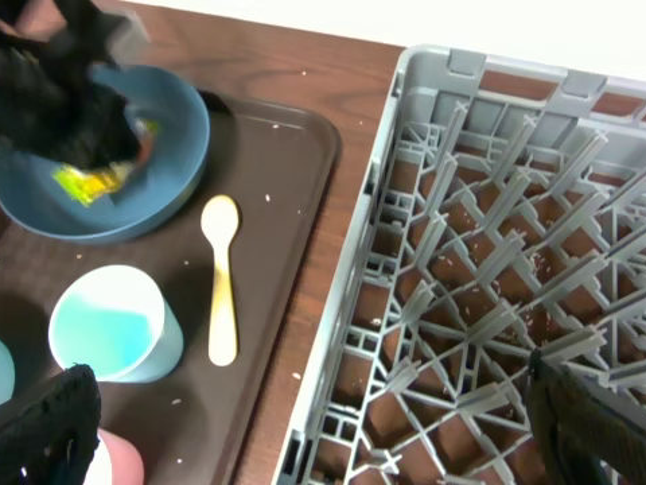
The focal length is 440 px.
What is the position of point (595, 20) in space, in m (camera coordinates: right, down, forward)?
(0.265, -0.216, 0.432)

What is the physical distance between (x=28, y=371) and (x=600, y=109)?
20.97 inches

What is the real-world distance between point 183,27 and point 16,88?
12.49 inches

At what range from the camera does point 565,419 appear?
0.277 feet

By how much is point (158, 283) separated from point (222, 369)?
9.8cm

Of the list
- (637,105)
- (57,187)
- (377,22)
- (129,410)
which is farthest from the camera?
(377,22)

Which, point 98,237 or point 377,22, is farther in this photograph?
point 377,22

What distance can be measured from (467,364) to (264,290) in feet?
0.572

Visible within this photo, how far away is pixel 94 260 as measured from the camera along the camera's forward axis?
39.0 cm

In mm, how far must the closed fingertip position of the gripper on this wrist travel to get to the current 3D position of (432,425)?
260

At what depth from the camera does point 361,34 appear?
51.1 cm

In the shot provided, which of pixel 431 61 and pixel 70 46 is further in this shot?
pixel 431 61

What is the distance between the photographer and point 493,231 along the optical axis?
39.0 centimetres

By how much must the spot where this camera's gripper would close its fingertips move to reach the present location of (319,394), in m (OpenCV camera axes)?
(0.002, 0.059, 0.175)

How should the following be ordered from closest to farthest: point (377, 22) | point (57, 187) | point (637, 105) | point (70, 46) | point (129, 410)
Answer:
point (70, 46), point (129, 410), point (637, 105), point (57, 187), point (377, 22)

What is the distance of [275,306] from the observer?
37.0cm

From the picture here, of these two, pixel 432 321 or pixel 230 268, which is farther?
pixel 230 268

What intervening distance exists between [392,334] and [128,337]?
0.206 metres

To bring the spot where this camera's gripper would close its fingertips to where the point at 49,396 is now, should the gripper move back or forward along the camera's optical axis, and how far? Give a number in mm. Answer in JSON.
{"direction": "back", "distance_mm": 19}

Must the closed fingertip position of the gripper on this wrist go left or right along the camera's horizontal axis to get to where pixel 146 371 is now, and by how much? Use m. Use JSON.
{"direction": "left", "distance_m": 0.117}

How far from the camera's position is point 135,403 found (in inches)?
13.25

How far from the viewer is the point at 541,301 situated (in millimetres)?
366

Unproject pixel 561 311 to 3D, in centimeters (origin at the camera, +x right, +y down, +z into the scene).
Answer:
(19.0, 5.5, 35.6)

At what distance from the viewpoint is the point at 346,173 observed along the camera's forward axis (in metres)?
0.431

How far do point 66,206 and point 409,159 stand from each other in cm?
33.8

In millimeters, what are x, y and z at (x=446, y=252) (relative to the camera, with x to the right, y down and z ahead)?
(108, 9, 389)

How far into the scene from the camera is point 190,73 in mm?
494
